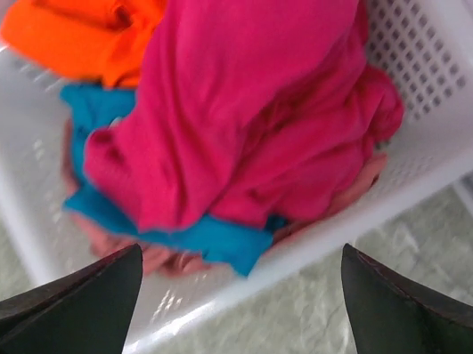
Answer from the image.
Input: If the basket at <429, 44> stays put, which way does the cloth at <228, 146> go to reach it, right or left? Answer in JSON.
Output: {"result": "right"}
Input: Is the basket at <429, 44> located up or down from the cloth at <228, 146>, as seen in the picture? Answer in JSON.
Output: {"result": "up"}
Input: Would going 8cm forward take the gripper's fingertips beyond the basket at <429, 44>? Answer in JSON.
Output: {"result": false}
Input: Moving the gripper 2.7cm ahead, are its fingertips carried past the cloth at <228, 146>? Answer in JSON.
Output: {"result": false}
